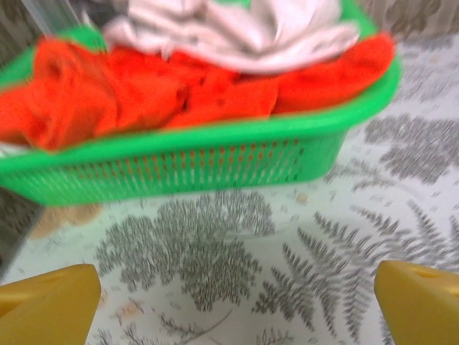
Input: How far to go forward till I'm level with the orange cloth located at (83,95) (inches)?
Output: 3
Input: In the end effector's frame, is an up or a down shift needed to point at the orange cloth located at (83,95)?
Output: up
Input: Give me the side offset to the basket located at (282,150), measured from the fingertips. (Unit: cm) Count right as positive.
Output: +3
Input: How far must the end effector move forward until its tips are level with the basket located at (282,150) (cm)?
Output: 11
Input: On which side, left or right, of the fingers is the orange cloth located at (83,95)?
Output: left
